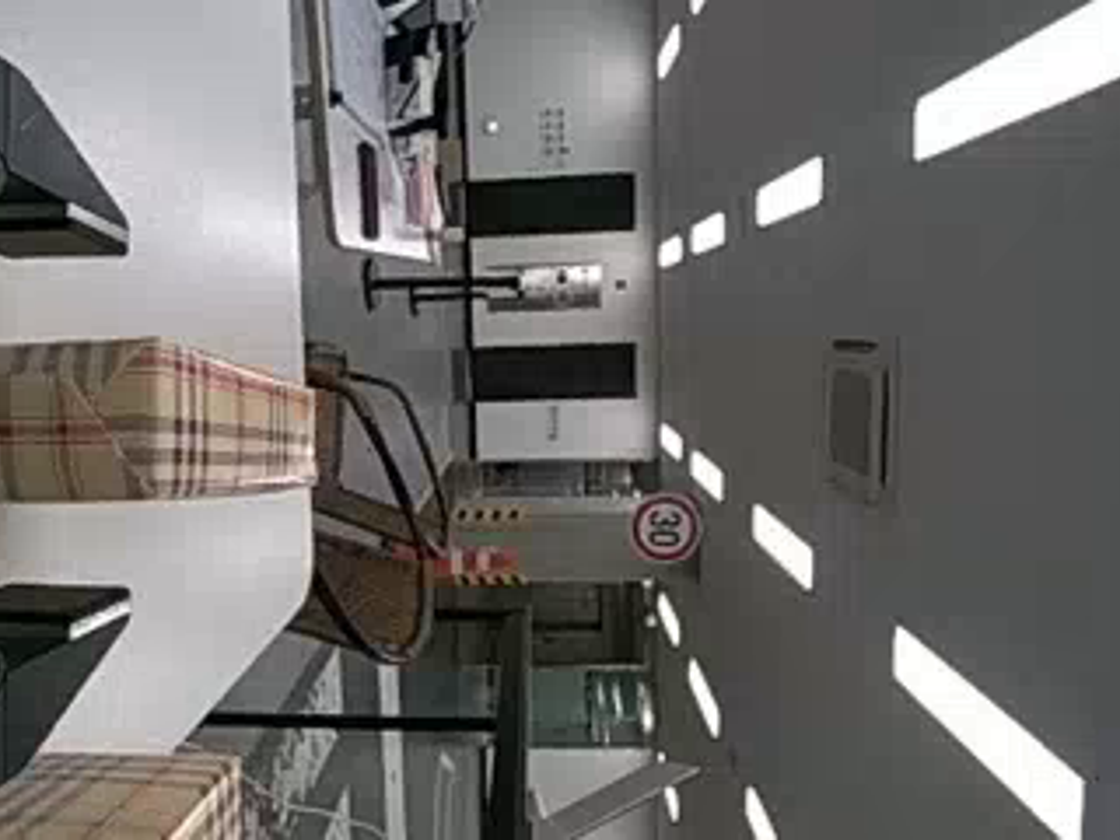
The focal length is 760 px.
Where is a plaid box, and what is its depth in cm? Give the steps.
Pixel: (103, 421)
Edges: (64, 341), (64, 502)
Size in pixels = 502 - 341 = 161 px
Actual size ~ 3.0 cm
Depth = focal length * actual size / size in pixels = 760 * 3.0 / 161 = 14.2 cm
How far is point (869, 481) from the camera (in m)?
3.856
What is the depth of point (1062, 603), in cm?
251.6
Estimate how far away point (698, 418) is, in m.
7.883
